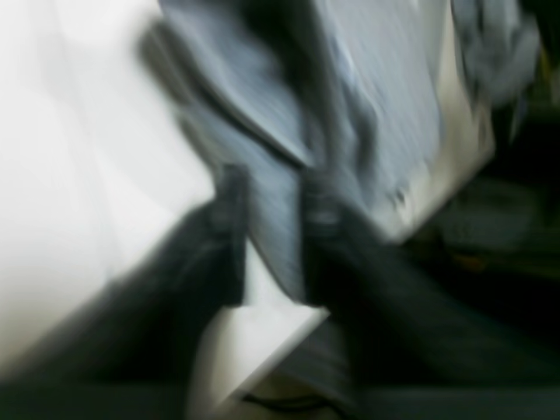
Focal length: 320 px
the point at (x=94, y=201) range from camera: 14 centimetres
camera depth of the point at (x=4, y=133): 11 centimetres
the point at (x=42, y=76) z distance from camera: 12 centimetres
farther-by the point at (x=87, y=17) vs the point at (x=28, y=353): 2 centimetres
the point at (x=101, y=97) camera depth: 14 centimetres
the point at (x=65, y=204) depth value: 13 centimetres
